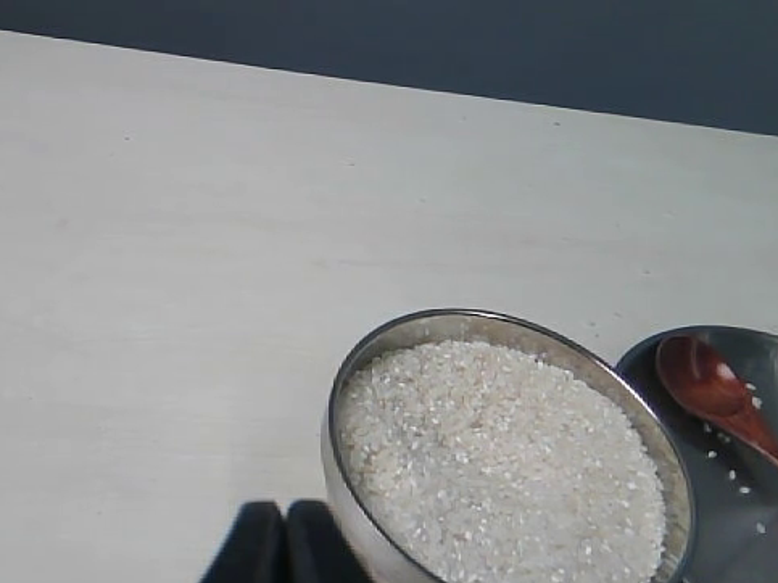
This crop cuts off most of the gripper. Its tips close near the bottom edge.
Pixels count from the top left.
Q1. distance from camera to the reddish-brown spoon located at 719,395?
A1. The camera is 0.398 metres from the reddish-brown spoon located at 719,395.

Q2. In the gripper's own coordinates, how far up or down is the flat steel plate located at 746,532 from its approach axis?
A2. For the arm to point straight at the flat steel plate located at 746,532, its up/down shift in the gripper's own frame is 0.130 metres down.

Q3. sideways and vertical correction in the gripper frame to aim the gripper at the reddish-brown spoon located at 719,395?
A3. The in-plane displacement from the gripper axis to the reddish-brown spoon located at 719,395 amounts to 0.219 metres right and 0.089 metres down.

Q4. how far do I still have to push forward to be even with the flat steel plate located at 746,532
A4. 0.205 metres ahead.

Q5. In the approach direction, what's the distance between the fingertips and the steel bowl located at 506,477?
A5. The steel bowl located at 506,477: 0.159 metres.

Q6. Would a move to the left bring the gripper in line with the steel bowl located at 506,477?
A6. no

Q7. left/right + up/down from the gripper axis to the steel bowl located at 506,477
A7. The alignment correction needed for the steel bowl located at 506,477 in the end effector's frame is 0.084 metres right and 0.076 metres down.

